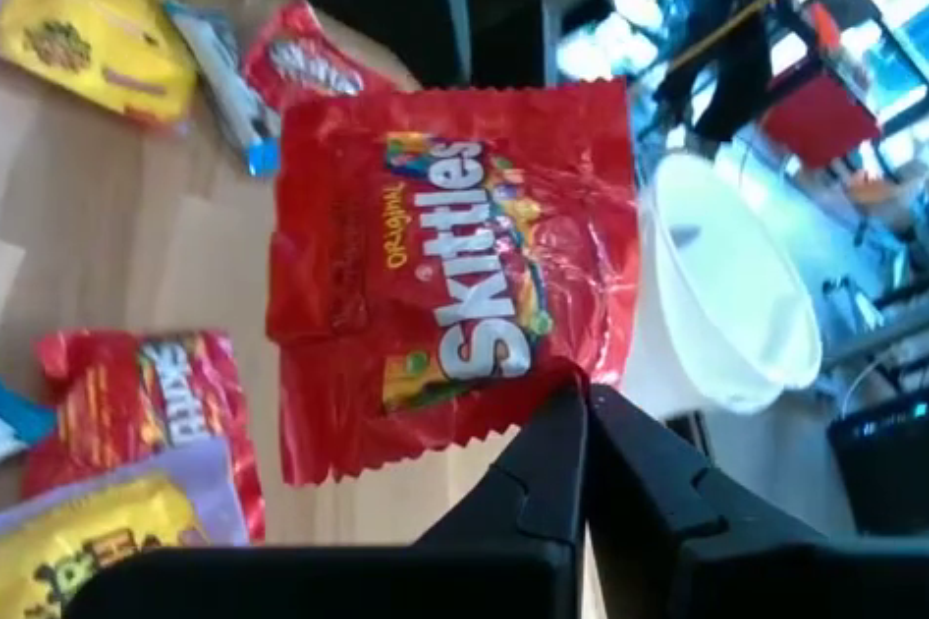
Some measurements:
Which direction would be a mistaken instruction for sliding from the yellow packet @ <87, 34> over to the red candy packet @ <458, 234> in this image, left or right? Left.
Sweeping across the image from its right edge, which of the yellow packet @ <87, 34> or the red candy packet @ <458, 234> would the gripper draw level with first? The red candy packet.
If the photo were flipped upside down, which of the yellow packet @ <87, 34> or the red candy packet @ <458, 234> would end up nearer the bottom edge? The yellow packet.
